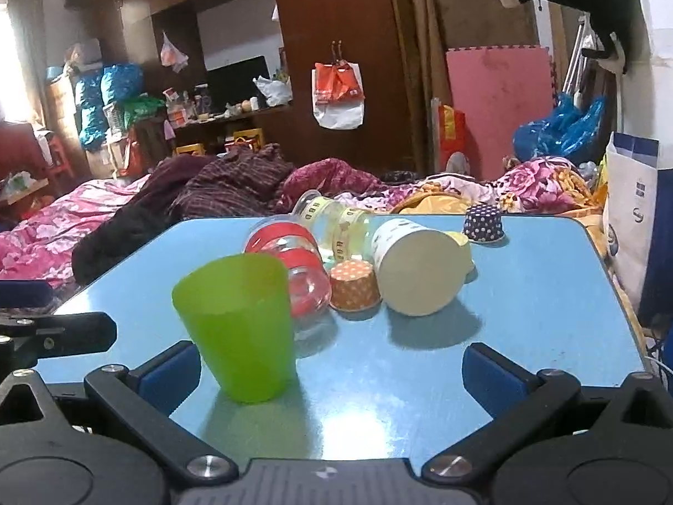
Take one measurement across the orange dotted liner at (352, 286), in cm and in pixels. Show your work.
Real size ≈ 4.5 cm
Edges: (348, 260), (357, 312)
Size in pixels = sqrt((357 - 348)^2 + (312 - 260)^2) = 53 px
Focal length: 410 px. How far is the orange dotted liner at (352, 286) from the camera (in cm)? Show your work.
Depth = focal length * real size / size in pixels = 410 * 4.5 / 53 = 34.8 cm
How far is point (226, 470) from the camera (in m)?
0.06
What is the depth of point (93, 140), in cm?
295.6
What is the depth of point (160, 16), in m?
2.83
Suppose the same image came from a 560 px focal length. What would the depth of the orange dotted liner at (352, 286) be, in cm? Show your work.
Depth = focal length * real size / size in pixels = 560 * 4.5 / 53 = 47.5 cm
